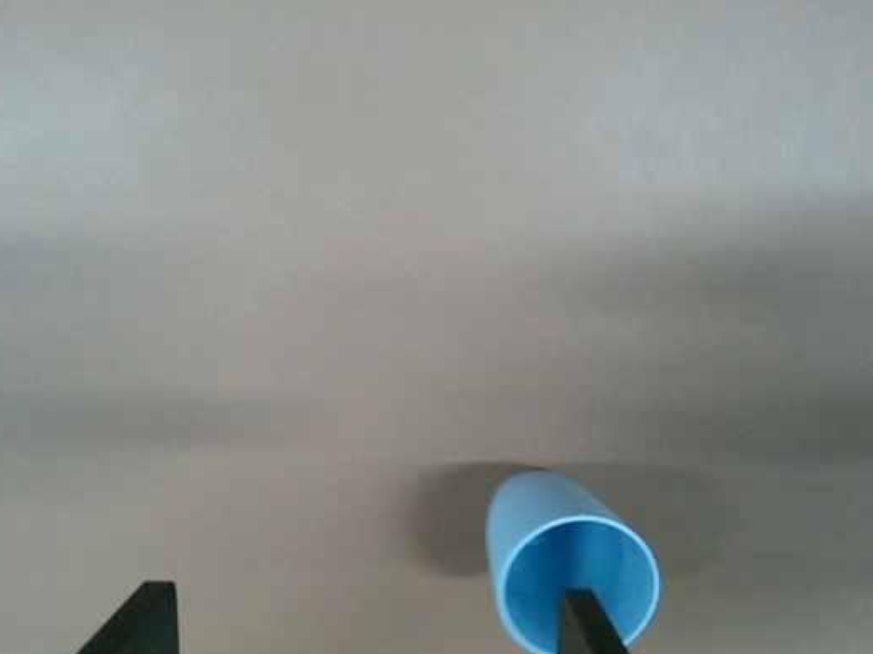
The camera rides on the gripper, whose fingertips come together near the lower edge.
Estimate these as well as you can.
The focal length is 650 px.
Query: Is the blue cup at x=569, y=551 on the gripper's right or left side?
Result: Right
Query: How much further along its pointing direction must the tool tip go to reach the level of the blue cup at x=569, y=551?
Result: 24 centimetres
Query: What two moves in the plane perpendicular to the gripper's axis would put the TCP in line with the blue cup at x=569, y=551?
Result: Right 11 centimetres; down 7 centimetres
